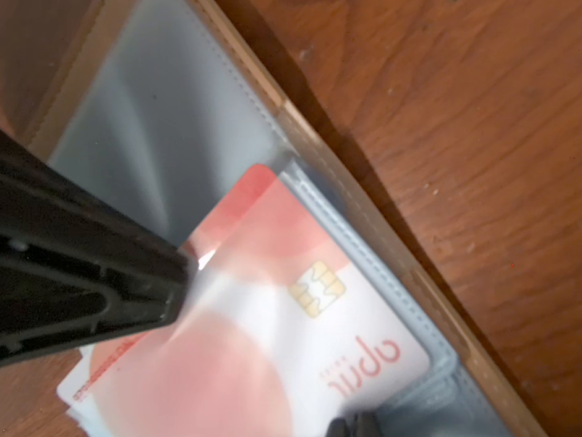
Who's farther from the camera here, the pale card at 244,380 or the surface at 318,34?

pale card at 244,380

